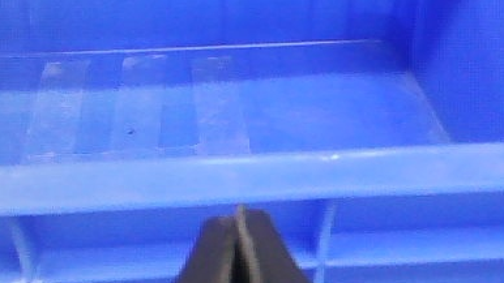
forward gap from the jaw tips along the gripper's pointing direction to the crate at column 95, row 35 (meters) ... 0.34
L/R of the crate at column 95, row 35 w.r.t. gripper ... left
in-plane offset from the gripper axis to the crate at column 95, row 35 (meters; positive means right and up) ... -0.09, -0.05
